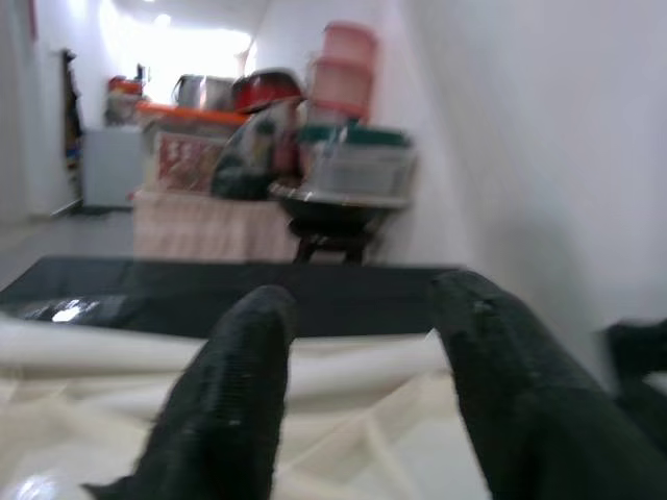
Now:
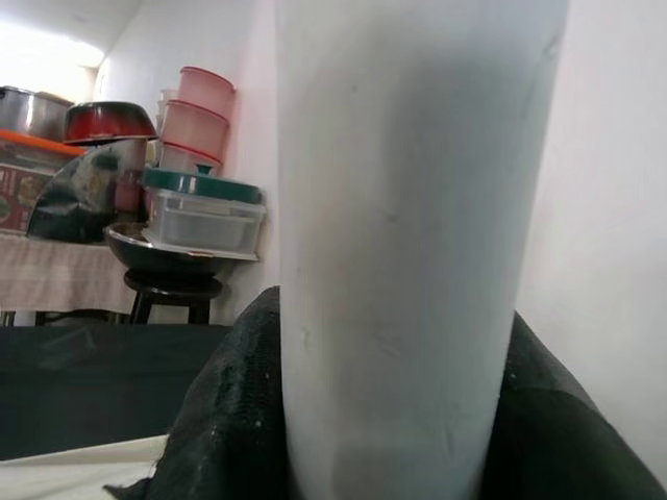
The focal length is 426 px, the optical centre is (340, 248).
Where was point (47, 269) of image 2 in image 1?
[226, 225]
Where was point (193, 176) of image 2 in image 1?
[344, 126]
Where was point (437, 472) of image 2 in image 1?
out of view
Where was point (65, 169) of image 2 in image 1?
[234, 136]
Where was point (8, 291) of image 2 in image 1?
[200, 245]
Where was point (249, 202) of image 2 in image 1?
[398, 146]
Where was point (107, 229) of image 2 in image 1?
[272, 185]
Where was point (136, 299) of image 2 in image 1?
[299, 246]
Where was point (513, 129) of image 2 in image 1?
out of view
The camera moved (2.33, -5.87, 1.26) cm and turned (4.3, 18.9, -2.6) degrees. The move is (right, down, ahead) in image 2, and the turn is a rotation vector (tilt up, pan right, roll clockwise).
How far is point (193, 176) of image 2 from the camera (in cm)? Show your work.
In image 1: (344, 126)
Lens distortion: small
Corrected for the turn = (344, 126) rotated by (-4.3, -18.9, 2.6) degrees = (205, 152)
Disparity in y = 152 - 176 = -24 px
Pixels from centre = 152 - 248 = -96 px
Depth = (focal length × move down - pixels from centre × move ahead) / disparity = (426 × (-5.87) - (-96) × 1.26) / (-24) = (-2500.62 - (-120.96)) / (-24) = -2379.66 / (-24) = 99.2 cm
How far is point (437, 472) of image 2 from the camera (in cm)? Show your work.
In image 1: out of view, so can't triangulate
Depth by eye ≈ 5.7 cm
